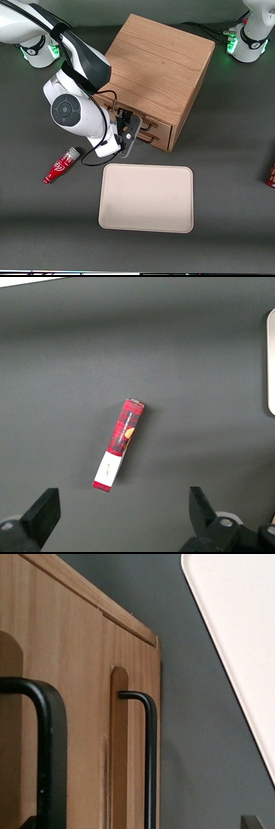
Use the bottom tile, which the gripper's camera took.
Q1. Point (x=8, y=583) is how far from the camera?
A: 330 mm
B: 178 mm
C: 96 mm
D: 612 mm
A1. B

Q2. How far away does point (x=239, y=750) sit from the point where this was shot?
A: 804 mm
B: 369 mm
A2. B

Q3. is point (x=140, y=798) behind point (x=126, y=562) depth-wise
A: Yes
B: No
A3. B

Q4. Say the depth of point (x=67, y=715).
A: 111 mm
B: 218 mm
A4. B

